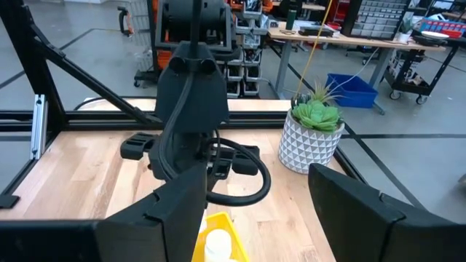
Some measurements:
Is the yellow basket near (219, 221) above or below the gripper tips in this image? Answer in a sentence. The yellow basket near (219, 221) appears below the gripper tips in the image.
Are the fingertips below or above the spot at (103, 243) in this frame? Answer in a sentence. In the frame, the fingertips are above the spot at (103, 243).
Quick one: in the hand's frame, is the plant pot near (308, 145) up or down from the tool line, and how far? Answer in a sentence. The TCP, moving up or down in gripper coordinates to center on the plant pot near (308, 145), needs to go 0.150 m down.
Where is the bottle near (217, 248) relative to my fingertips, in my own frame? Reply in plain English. To get to the bottle near (217, 248): 0.035 m to the left, 0.214 m down and 0.157 m forward.
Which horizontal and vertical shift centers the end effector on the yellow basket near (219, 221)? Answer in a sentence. Shift it 0.038 m to the left and 0.240 m down.
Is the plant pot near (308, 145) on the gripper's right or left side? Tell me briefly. Easy: right.
